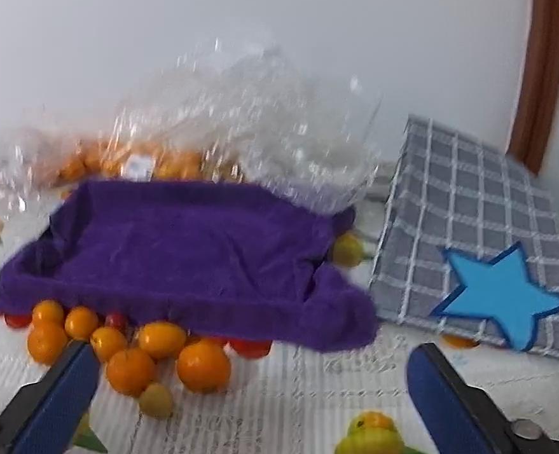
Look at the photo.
pixel of the blue star: column 478, row 268
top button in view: NO
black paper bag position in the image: Black paper bag not found
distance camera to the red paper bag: Not visible
